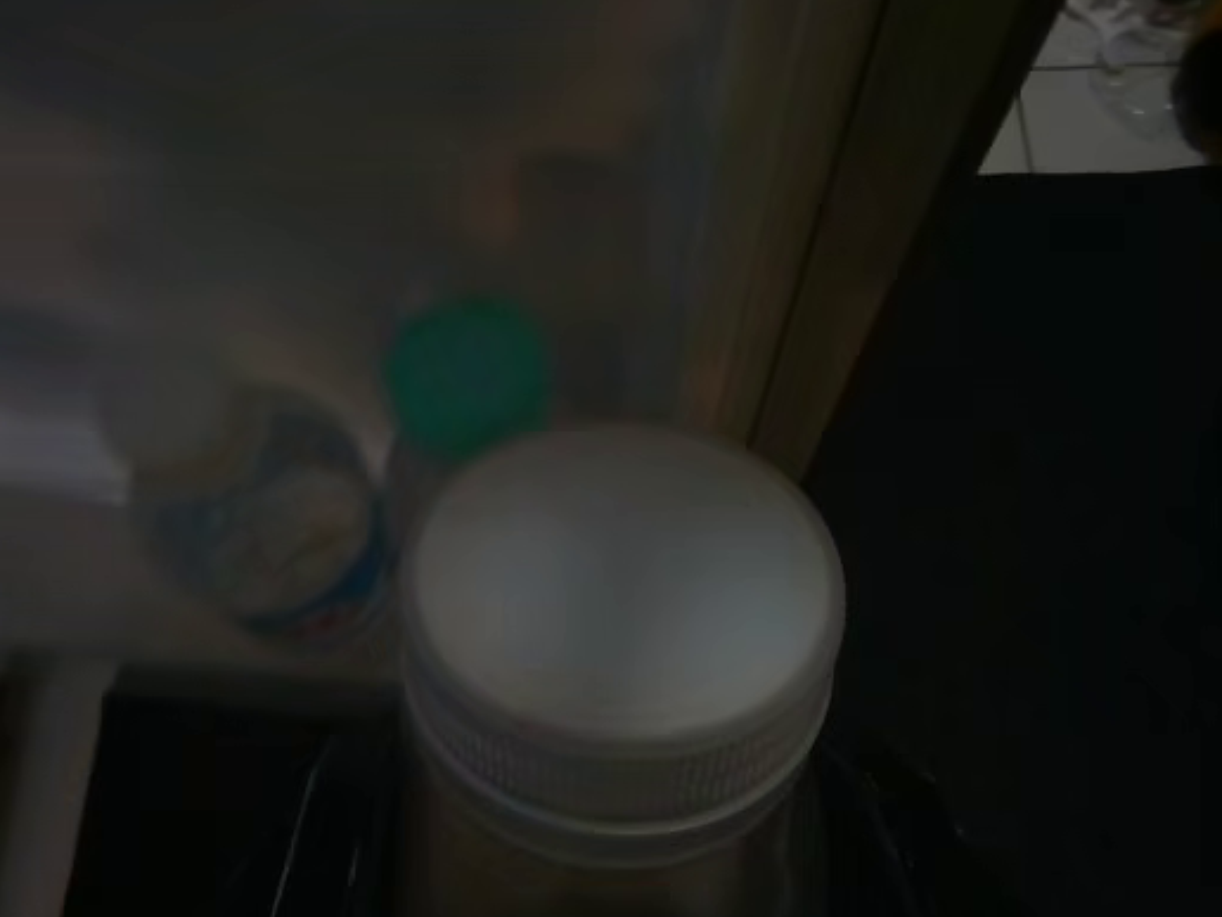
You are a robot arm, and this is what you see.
Prompt: How far should the jaws open to grab the white lid @ <626, 591>? Answer in mm.
Response: 32

